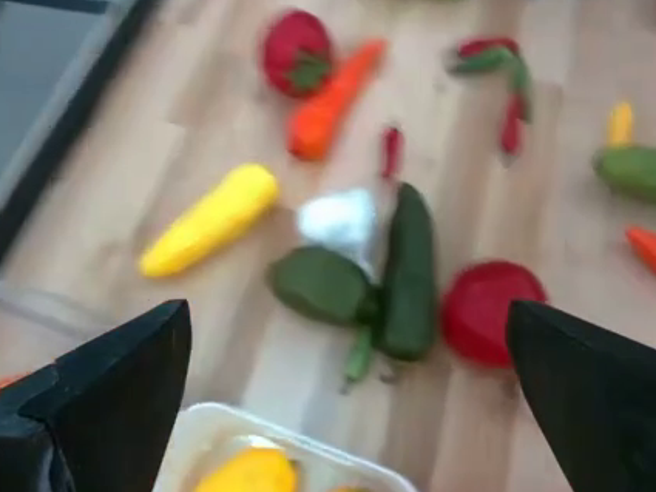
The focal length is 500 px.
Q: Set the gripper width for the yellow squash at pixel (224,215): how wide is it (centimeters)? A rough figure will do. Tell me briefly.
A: 4 centimetres
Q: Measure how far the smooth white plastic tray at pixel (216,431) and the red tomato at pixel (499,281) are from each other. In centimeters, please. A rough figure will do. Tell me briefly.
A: Around 19 centimetres, point to point.
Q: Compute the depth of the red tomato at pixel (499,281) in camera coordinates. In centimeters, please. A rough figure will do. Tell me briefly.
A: Close to 30 centimetres.
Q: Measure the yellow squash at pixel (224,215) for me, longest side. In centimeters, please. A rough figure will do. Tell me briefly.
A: Around 12 centimetres, longest side.
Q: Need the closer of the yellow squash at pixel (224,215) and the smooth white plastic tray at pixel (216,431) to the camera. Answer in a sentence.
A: The smooth white plastic tray sits closer.
